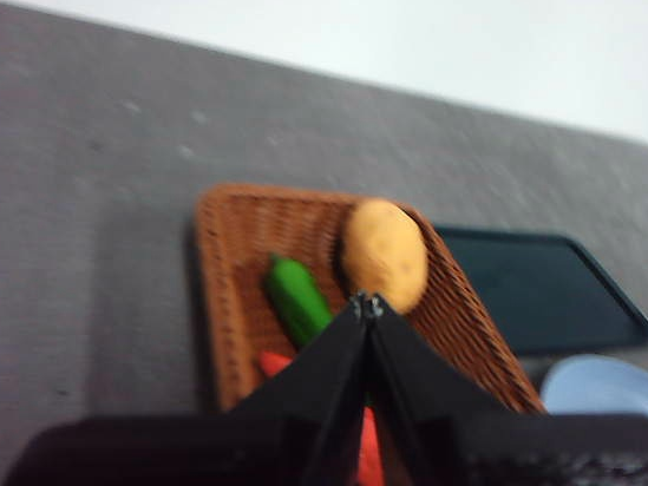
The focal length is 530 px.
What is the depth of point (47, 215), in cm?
39.5
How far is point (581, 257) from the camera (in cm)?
63.9
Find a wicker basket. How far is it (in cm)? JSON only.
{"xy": [244, 221], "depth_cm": 40.1}
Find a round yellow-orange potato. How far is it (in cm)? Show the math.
Pixel: (384, 243)
Endpoints: (342, 256), (426, 256)
Apparent size = 426 - 342 = 84 px
Real size ≈ 6.5 cm
Depth = focal length × real size / apparent size = 530 × 6.5 / 84 = 41.0 cm
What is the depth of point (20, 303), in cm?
33.2
